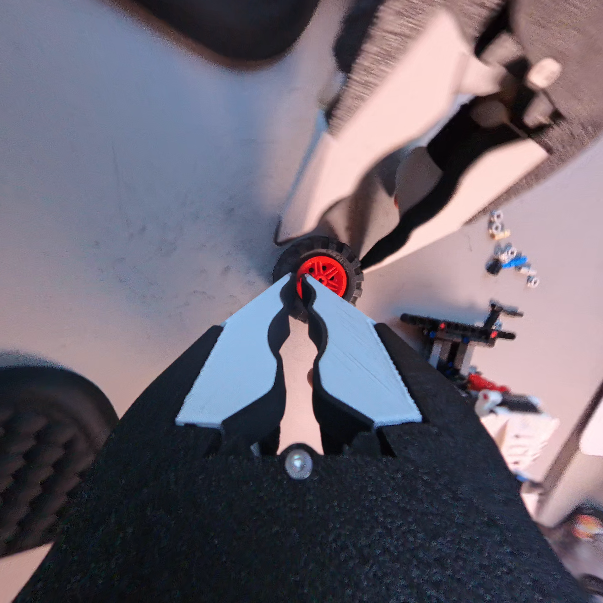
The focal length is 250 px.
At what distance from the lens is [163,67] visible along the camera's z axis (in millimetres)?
131

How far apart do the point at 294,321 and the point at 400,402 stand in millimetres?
120

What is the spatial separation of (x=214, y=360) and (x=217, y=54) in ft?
0.524

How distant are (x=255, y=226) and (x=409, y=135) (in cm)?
9.8

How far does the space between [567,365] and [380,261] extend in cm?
25.2

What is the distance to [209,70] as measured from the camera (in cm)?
13.5

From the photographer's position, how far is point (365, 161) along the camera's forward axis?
9.9 centimetres

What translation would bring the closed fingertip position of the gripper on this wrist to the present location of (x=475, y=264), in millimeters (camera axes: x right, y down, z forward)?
(137, -15, 47)

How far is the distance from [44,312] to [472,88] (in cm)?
23.4

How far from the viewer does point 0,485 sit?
5.95 inches

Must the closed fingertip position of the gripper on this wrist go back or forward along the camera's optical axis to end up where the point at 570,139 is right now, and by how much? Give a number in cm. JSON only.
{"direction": "back", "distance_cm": 5.4}

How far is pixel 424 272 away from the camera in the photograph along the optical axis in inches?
7.59

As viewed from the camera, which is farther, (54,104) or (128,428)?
(54,104)

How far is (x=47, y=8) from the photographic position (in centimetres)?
11.7

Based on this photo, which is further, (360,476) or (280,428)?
(280,428)

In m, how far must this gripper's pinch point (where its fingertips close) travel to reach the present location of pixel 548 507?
0.428

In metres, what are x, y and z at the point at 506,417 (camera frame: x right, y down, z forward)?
(0.116, 0.066, 0.143)

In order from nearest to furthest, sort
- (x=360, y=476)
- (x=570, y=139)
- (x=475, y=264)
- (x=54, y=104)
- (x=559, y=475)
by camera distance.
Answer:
(x=360, y=476) → (x=570, y=139) → (x=54, y=104) → (x=475, y=264) → (x=559, y=475)

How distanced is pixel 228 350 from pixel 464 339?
19.0 cm

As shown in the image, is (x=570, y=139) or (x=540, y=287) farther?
(x=540, y=287)

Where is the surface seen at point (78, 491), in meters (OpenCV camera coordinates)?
(-0.142, 0.122, 0.162)

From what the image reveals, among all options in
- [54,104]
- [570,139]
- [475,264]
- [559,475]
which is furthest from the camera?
[559,475]

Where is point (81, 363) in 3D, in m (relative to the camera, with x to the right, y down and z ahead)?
(-0.141, 0.039, 0.162)

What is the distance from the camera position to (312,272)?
149mm

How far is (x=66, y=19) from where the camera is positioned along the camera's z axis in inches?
4.70

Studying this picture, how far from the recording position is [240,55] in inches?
5.22

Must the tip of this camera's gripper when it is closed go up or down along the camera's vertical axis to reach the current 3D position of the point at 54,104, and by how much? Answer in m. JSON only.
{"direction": "up", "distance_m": 0.084}
